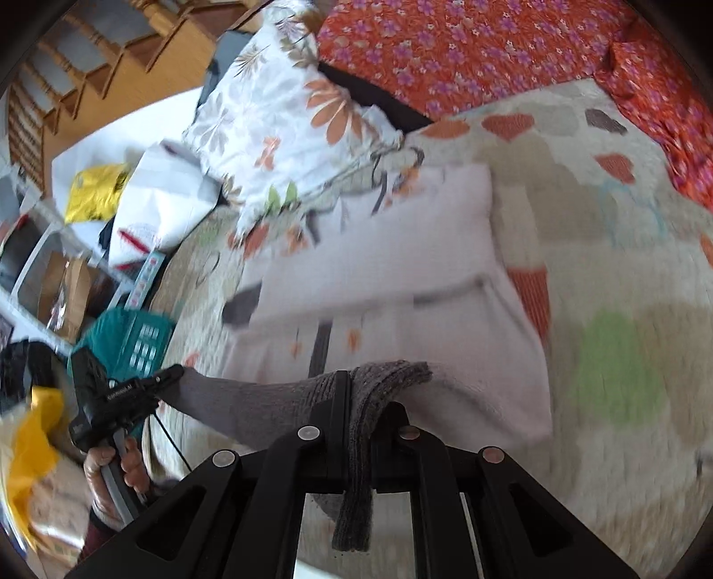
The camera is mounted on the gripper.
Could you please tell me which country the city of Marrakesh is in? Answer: Marrakesh is in Morocco.
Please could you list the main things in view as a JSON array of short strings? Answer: ["dark gripper", "grey knitted fabric", "pale garment", "patterned bedspread", "floral pillow", "red flowered cloth", "wooden staircase", "shelves", "teal item", "yellow bag", "hand holding a dark device"]
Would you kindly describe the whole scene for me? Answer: A dark gripper reaches over a patterned bedspread where a pale garment is laid out, with a grey knitted piece of fabric held at the gripper. A floral pillow and a red flowered cloth lie at the top, and a hand holds another dark device at the left. Shelves with assorted items and a wooden staircase can be seen on the left side.
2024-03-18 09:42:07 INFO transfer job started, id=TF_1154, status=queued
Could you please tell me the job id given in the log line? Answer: TF_1154
What's the depth to the folded white garment located at <379, 267>? Answer: 30.4 centimetres.
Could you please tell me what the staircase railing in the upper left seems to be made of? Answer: The railing seems to be made of wood.
